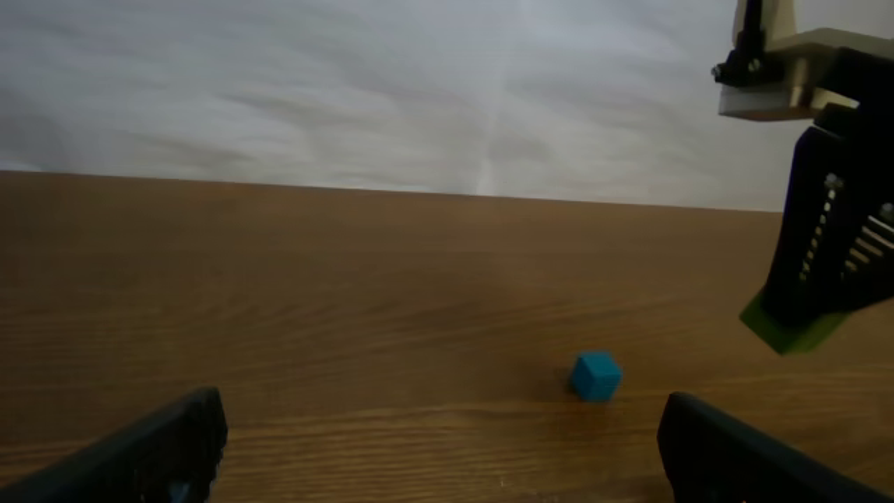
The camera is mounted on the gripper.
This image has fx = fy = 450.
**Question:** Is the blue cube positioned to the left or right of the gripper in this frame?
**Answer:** Right

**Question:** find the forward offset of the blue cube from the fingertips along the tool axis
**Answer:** 21.0 centimetres

